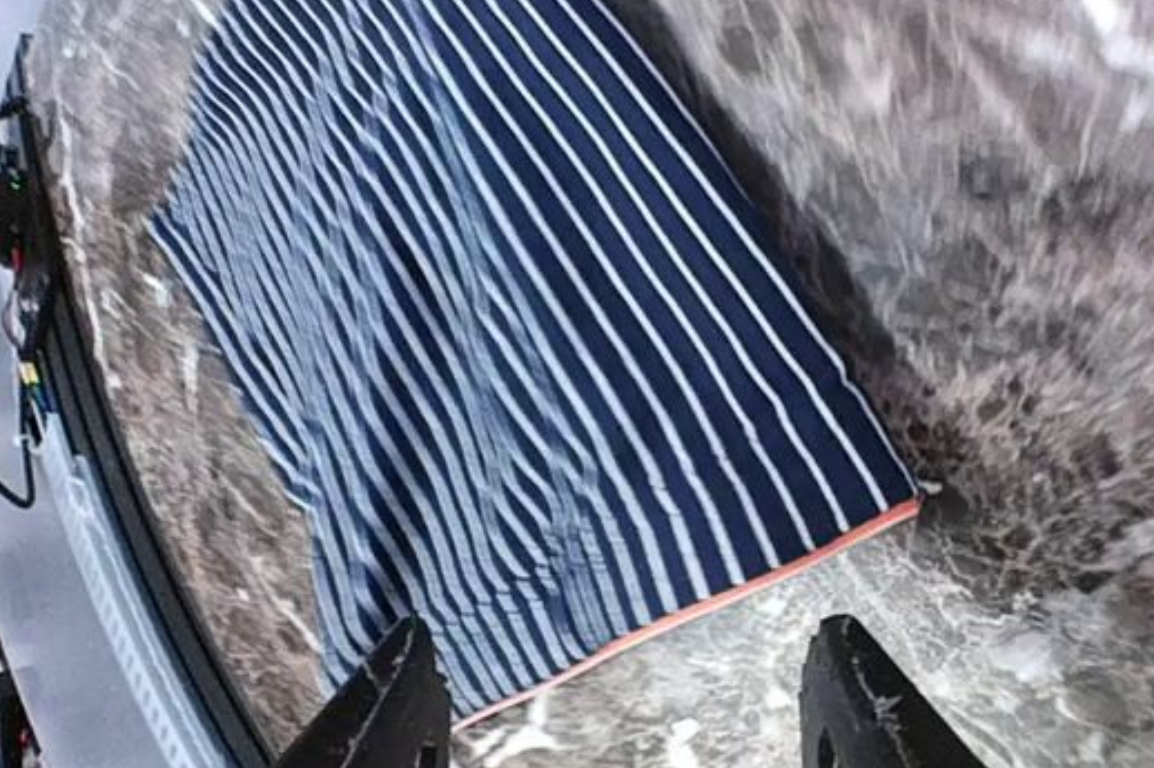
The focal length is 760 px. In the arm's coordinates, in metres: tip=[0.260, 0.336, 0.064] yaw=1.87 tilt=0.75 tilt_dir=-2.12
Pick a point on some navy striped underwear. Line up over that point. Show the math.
Navy striped underwear: at (555, 408)
Where the gripper would land: (778, 591)
Gap right in the image ≈ -0.044 m
Gap up in the image ≈ 0.037 m
Image right, in the arm's axes = (cos(yaw), sin(yaw)) = (cos(1.87), sin(1.87)) = (-0.295, 0.956)
Image up, in the arm's axes = (-sin(yaw), cos(yaw)) = (-0.956, -0.295)
Move = gap right * image right + gap up * image up = -0.044 * (-0.295, 0.956) + 0.037 * (-0.956, -0.295) = (-0.022, -0.053) m
Target = tip + move = (0.260, 0.336) + (-0.022, -0.053) = (0.238, 0.283) m
Distance to move = sqrt((-0.022)^2 + (-0.053)^2) = 0.057 m
Lined up before the move (within 0.02 m)? 0.057 >= 0.02, so no
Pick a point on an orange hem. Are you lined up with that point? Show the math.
Orange hem: at (905, 508)
Where the gripper would land: (778, 591)
Gap right in the image ≈ 0.027 m
Gap up in the image ≈ 0.020 m
Image right, in the arm's axes = (cos(yaw), sin(yaw)) = (cos(1.87), sin(1.87)) = (-0.295, 0.956)
Image up, in the arm's axes = (-sin(yaw), cos(yaw)) = (-0.956, -0.295)
Move = gap right * image right + gap up * image up = 0.027 * (-0.295, 0.956) + 0.020 * (-0.956, -0.295) = (-0.027, 0.020) m
Target = tip + move = (0.260, 0.336) + (-0.027, 0.020) = (0.233, 0.356) m
Distance to move = sqrt((-0.027)^2 + 0.020^2) = 0.034 m
Lined up (within 0.02 m)? 0.034 >= 0.02, so no
